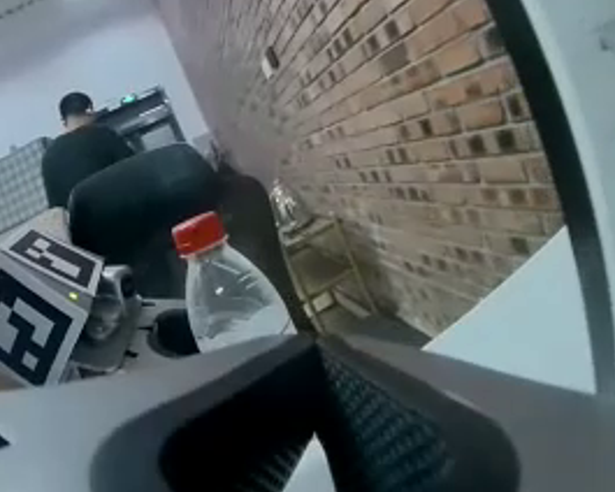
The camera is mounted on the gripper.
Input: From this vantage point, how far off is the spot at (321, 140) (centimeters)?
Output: 136cm
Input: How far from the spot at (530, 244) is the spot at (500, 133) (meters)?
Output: 0.24m
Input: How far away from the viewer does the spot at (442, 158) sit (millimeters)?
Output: 743mm
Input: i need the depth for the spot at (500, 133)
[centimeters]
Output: 55cm
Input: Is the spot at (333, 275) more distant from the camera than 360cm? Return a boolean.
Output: false
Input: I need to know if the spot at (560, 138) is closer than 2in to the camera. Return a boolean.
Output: false
